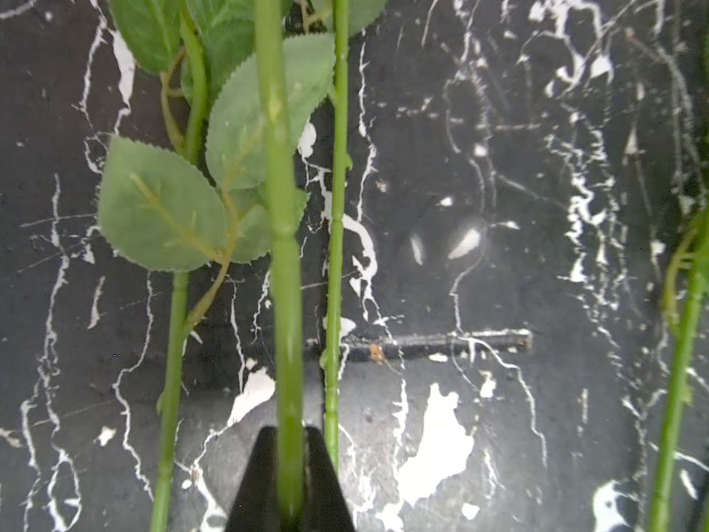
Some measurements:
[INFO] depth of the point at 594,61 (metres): 0.17
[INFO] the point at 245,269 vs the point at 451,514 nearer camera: point at 245,269
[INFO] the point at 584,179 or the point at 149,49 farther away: point at 584,179
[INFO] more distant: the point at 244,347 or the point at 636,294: point at 636,294
